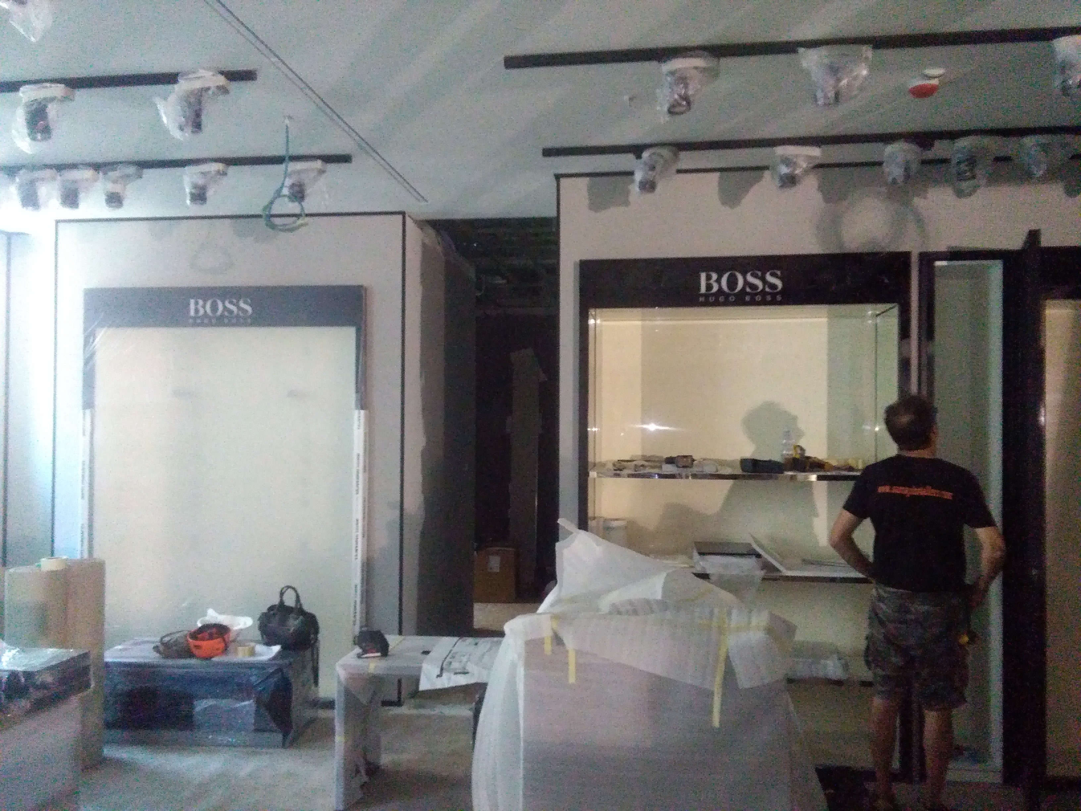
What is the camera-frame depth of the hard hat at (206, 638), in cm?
458.1
